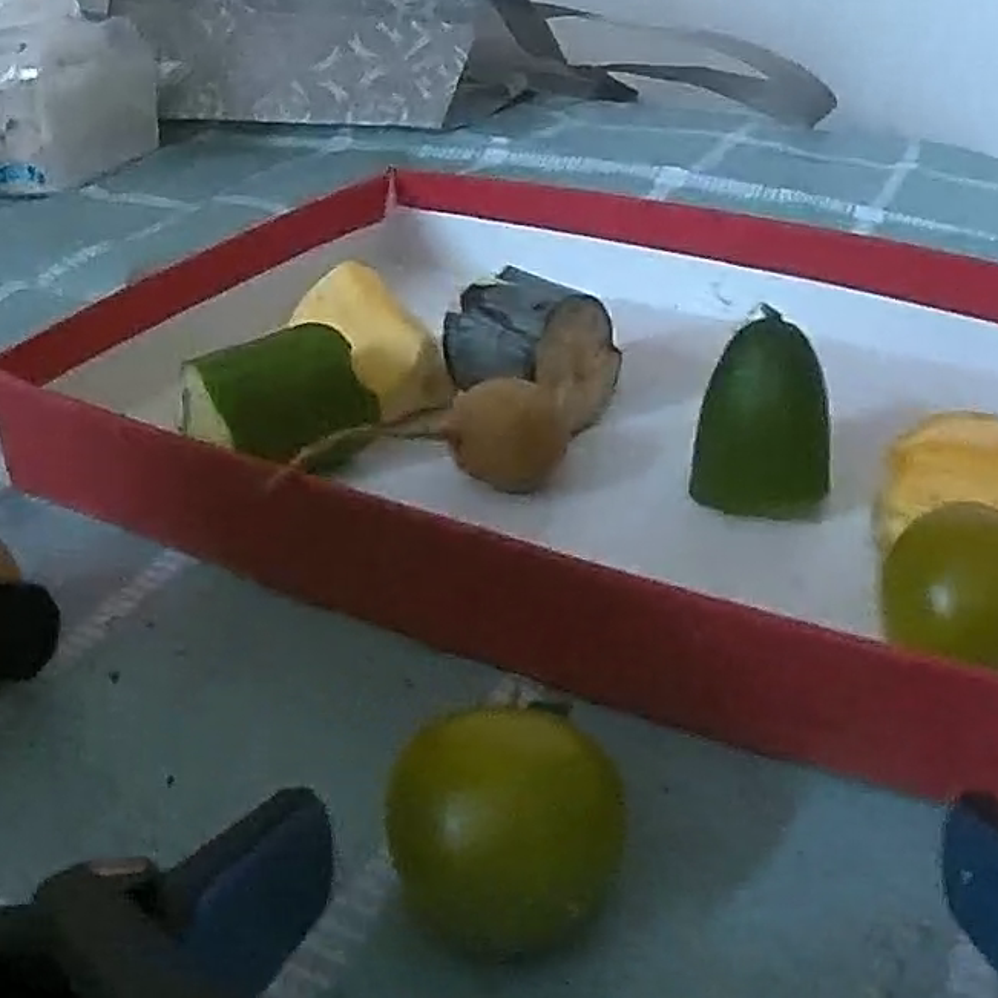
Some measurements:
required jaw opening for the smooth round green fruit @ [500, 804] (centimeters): 3.3
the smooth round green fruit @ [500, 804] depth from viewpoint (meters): 0.149
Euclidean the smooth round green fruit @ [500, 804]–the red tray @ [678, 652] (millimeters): 52
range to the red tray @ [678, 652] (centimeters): 19.2
